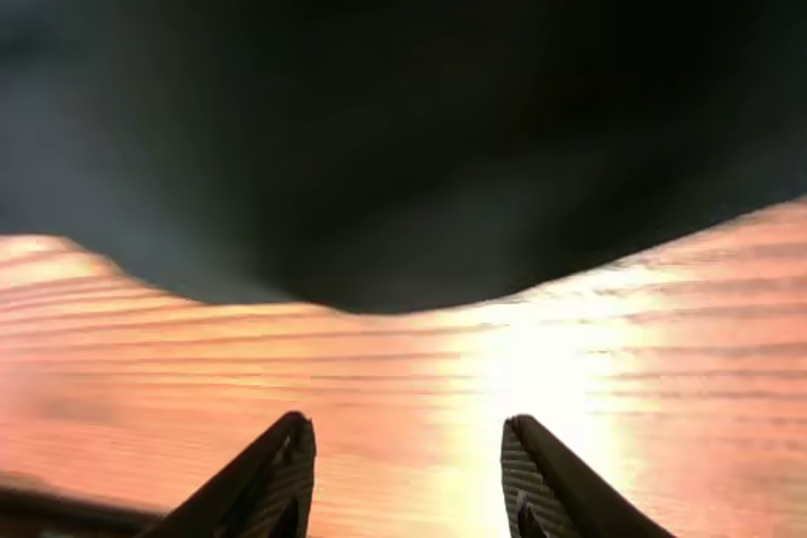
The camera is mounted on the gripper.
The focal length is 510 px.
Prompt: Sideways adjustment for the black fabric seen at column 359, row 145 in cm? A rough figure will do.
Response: Probably 1 cm to the left.

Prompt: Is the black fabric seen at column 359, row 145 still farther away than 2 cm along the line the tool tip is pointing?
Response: Yes.

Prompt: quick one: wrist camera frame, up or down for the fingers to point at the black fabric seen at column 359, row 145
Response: Up.

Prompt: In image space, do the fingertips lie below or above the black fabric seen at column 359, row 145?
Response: In the frame, the fingertips are below the black fabric seen at column 359, row 145.

